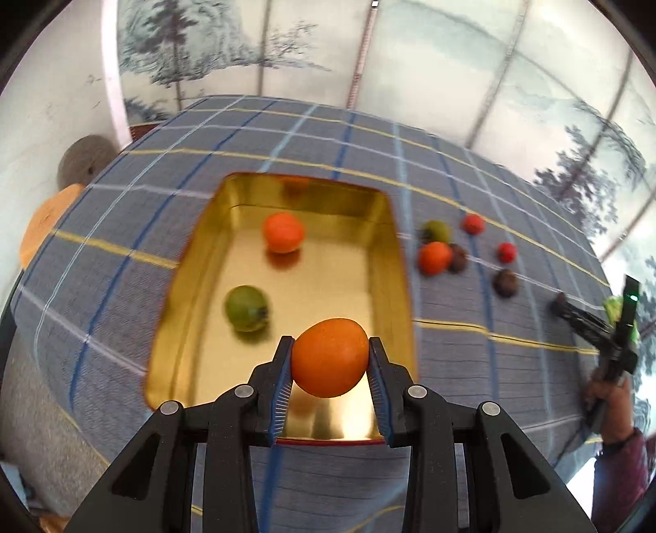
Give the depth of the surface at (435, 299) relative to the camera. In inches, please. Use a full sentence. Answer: Seen from the camera, the surface at (435, 299) lies at a depth of 9.8 in.
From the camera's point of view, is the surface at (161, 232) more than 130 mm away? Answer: yes
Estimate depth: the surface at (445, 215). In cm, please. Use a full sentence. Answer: From the lens, the surface at (445, 215) is about 33.9 cm away.
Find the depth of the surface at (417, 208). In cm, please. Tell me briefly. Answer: The surface at (417, 208) sits 33.4 cm from the camera.
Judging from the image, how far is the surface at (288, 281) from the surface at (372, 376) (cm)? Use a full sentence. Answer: A straight line from the surface at (288, 281) to the surface at (372, 376) would be 15.0 cm long.
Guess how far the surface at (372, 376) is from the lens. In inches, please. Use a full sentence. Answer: The z-distance from the camera to the surface at (372, 376) is 3.9 in.
